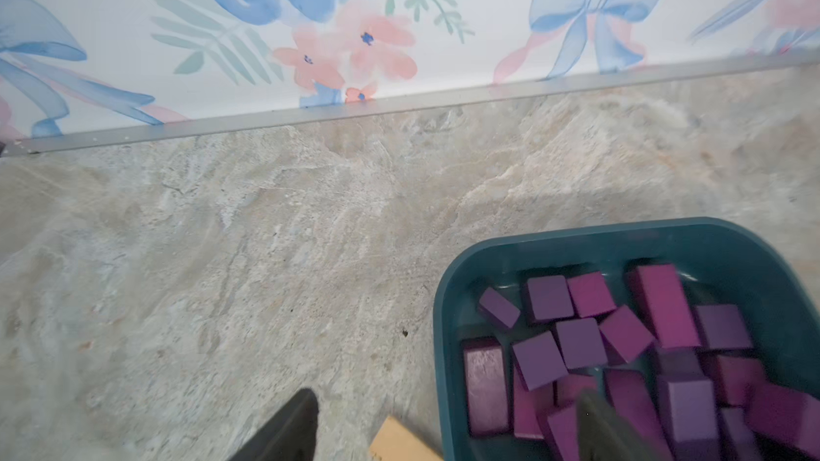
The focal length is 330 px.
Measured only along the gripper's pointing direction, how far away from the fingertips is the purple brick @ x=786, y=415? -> About 6.0 centimeters
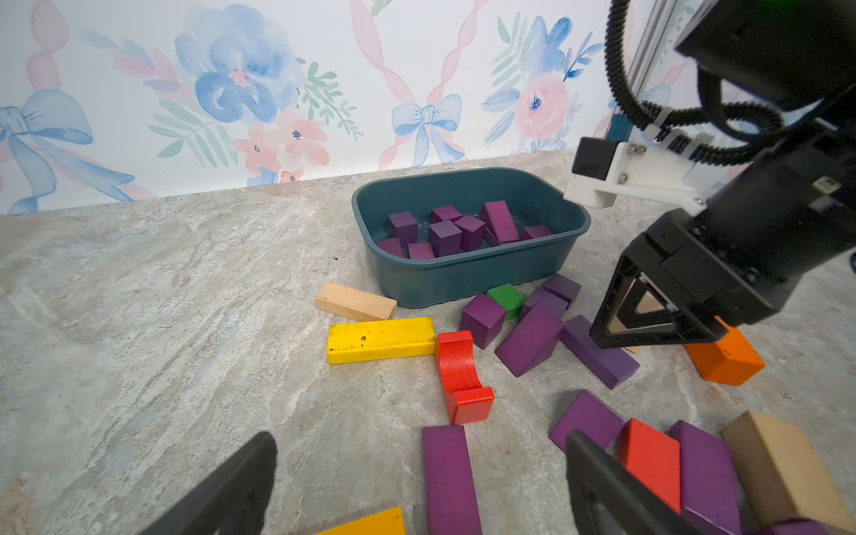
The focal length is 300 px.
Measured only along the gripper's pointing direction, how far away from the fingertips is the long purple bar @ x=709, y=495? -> About 4.0 centimeters
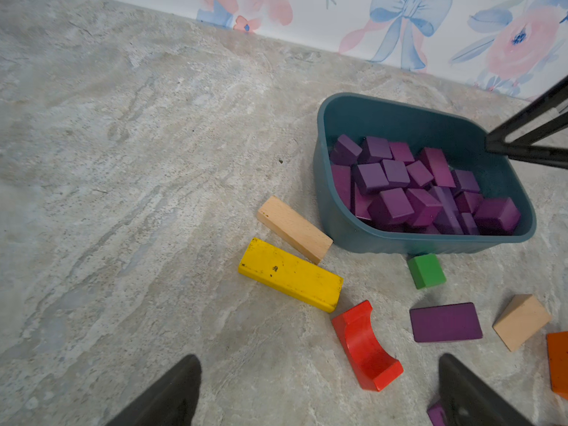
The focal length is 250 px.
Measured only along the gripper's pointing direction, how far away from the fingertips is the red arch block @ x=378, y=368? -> About 6.1 centimeters
